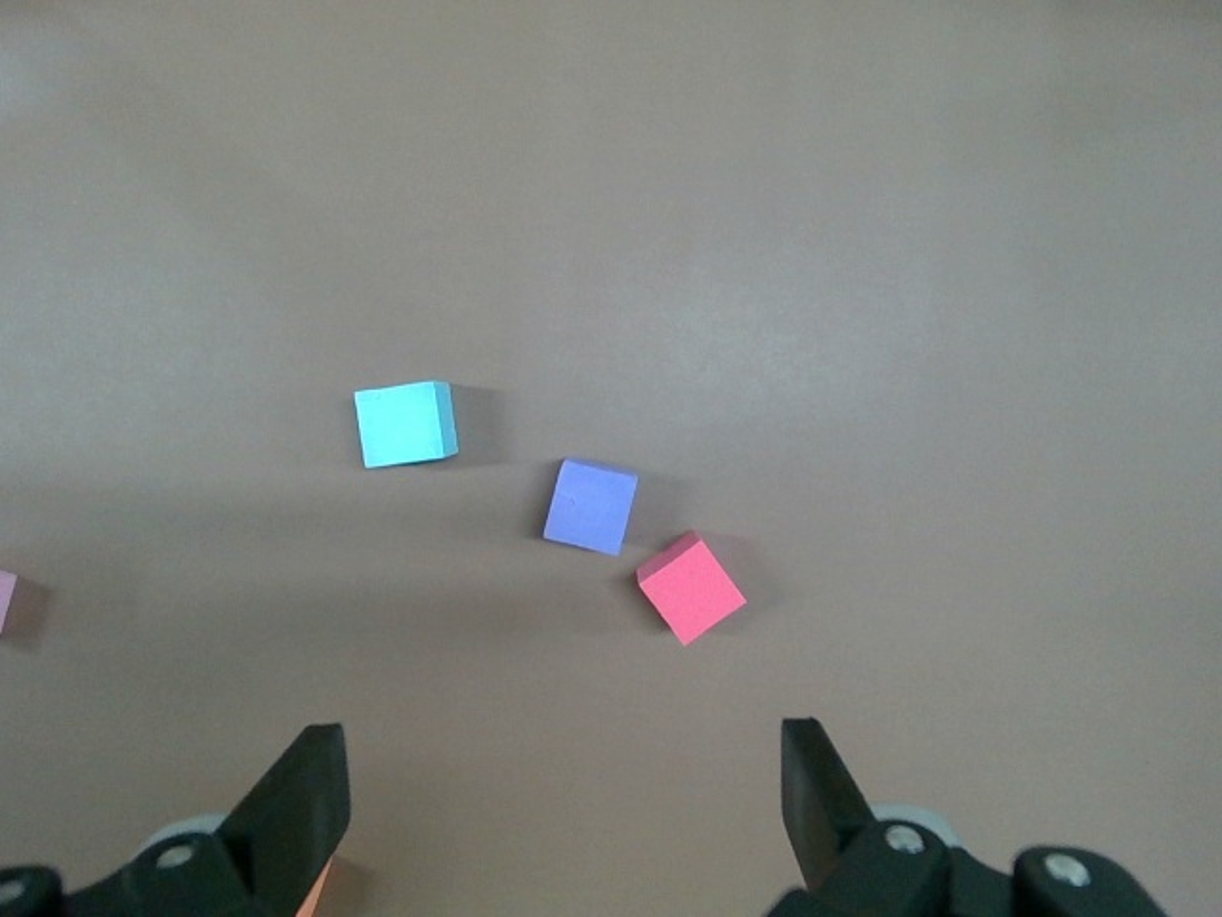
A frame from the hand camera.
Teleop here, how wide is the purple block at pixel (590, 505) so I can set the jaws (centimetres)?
6
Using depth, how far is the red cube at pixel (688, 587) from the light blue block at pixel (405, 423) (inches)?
10
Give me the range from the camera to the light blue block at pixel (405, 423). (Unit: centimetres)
56
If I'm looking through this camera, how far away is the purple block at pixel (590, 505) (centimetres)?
56
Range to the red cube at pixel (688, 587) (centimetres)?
57
